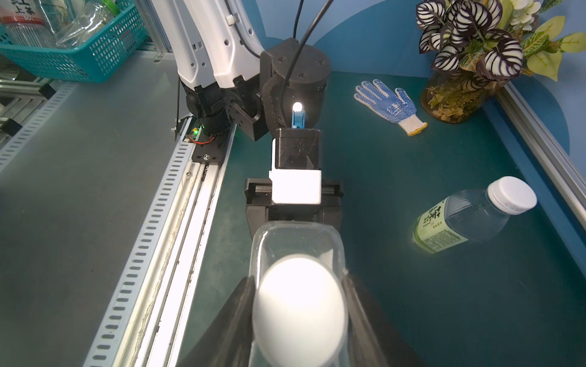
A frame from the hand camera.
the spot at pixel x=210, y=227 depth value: 0.406 metres
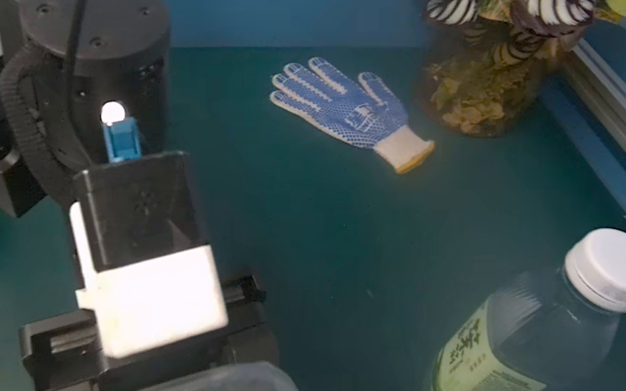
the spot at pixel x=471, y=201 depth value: 0.613 metres
